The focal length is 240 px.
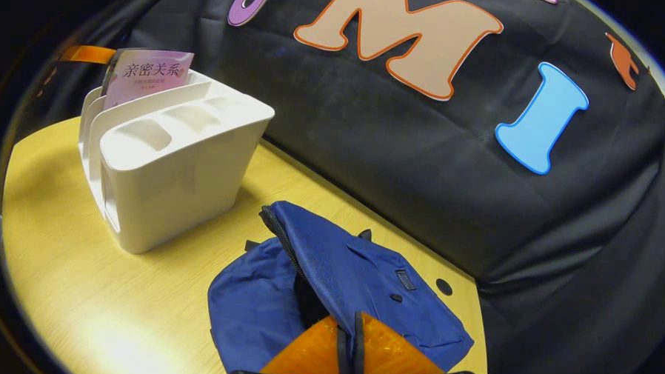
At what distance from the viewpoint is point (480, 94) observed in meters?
0.38

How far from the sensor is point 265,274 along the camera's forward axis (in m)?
0.28

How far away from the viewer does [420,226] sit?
56.1cm

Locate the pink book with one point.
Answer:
[146,72]

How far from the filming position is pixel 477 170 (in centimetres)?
44.3

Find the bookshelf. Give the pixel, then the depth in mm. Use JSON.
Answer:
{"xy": [176, 155], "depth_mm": 210}

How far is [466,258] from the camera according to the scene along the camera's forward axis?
532 mm

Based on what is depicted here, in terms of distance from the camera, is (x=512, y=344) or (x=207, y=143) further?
(x=512, y=344)

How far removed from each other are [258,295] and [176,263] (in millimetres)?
123

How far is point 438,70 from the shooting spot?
0.39m

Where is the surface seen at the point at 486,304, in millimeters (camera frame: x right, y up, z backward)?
(494, -419, -546)

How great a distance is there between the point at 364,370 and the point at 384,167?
50.5 cm

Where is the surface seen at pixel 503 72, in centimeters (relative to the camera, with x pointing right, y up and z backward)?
(33.0, 28.2, -32.8)

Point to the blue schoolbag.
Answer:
[265,310]

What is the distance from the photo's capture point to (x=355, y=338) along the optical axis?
0.303ft

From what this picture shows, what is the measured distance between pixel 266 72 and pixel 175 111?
333 millimetres

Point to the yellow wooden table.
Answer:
(102, 287)

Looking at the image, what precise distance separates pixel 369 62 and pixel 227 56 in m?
0.36

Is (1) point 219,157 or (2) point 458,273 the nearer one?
(1) point 219,157

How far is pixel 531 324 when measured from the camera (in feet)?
1.42

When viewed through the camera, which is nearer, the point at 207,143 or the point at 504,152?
the point at 207,143
